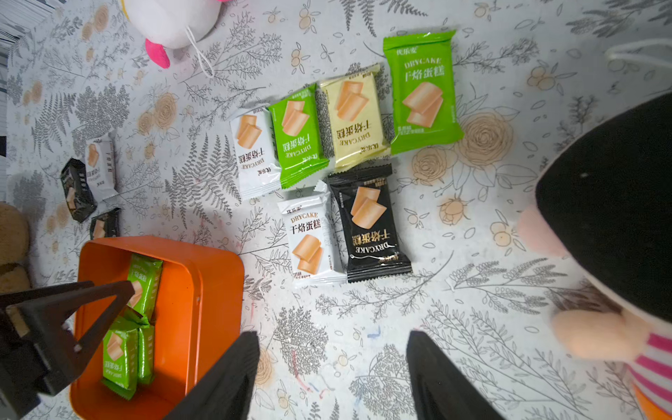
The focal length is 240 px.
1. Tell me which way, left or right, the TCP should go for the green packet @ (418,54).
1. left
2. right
2. right
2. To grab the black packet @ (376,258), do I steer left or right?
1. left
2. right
2. right
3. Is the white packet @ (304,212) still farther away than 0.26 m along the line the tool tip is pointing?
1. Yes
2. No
2. No
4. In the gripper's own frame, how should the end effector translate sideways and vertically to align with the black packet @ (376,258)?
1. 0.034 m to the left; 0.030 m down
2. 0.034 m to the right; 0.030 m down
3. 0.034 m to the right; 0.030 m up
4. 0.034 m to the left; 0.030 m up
2. 0.034 m to the right; 0.030 m down
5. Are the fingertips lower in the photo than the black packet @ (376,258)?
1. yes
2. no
1. yes
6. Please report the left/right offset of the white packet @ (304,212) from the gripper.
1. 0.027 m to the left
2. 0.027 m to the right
1. 0.027 m to the left
